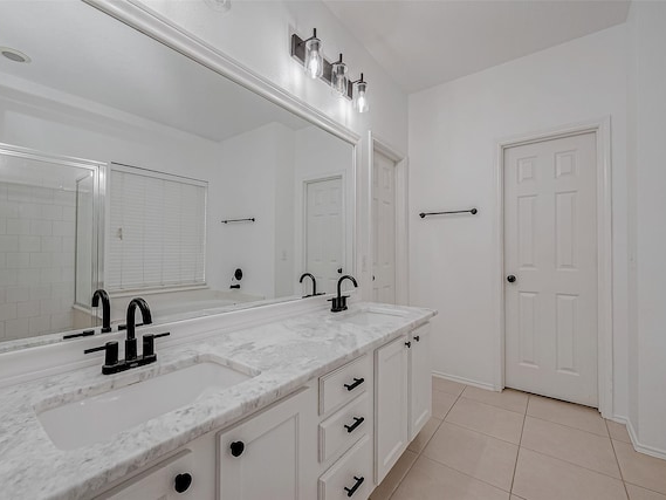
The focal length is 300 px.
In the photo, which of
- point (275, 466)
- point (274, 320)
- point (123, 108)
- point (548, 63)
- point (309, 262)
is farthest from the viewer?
point (548, 63)

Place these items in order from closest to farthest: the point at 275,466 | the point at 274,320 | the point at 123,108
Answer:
the point at 275,466, the point at 123,108, the point at 274,320

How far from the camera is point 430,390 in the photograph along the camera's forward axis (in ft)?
6.39

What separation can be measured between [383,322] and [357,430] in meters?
0.58

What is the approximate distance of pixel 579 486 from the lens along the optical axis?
5.15 ft

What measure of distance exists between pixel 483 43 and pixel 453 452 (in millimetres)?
2912

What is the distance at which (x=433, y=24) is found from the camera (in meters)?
2.15

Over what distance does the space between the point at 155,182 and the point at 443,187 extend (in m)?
2.49

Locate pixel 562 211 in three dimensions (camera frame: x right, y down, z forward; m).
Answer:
(1.84, -0.31, 2.46)

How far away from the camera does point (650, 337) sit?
183cm

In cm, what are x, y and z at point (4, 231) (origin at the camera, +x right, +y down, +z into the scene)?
(-90, -5, 80)

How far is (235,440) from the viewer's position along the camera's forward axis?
2.44 ft

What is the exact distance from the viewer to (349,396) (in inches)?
46.6

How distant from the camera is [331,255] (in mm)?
2047

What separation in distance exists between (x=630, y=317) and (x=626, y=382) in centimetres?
47

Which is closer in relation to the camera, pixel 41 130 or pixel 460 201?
pixel 41 130

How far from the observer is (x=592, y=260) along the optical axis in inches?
92.3

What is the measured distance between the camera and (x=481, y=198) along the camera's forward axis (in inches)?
106

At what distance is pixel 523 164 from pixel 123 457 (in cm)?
310

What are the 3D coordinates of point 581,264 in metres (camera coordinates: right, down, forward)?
(1.93, 0.11, 2.39)

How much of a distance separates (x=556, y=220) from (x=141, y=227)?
288cm

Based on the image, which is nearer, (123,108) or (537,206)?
(123,108)
